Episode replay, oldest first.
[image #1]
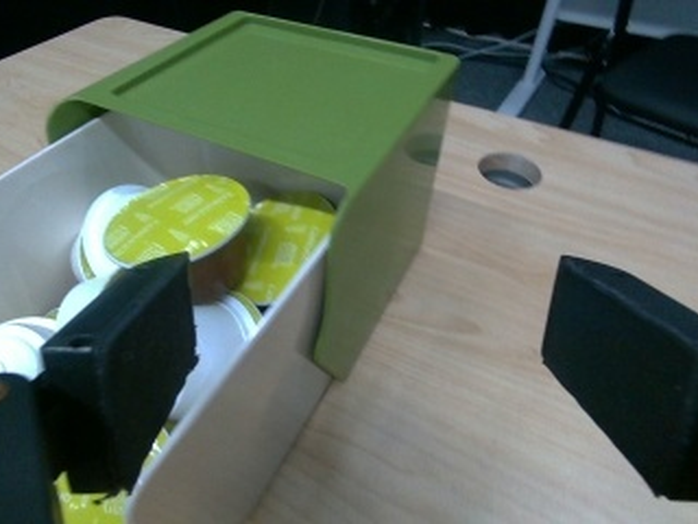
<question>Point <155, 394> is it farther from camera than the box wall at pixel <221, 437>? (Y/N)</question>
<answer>N</answer>
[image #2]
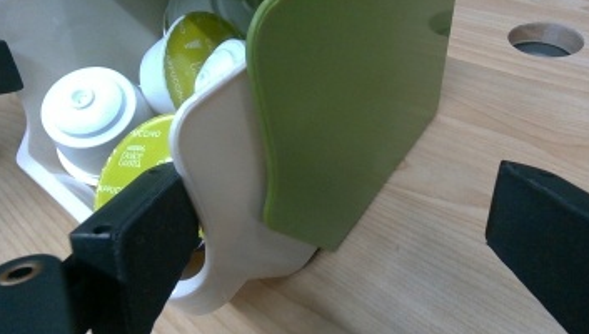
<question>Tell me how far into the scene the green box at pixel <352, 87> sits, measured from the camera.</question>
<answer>12.6 cm</answer>
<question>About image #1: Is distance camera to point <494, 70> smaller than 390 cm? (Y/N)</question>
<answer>Y</answer>
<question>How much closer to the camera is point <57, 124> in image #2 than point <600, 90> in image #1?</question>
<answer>72.1 cm</answer>
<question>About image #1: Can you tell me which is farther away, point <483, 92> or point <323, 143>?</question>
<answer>point <483, 92></answer>
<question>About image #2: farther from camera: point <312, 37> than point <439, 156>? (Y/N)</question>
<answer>N</answer>
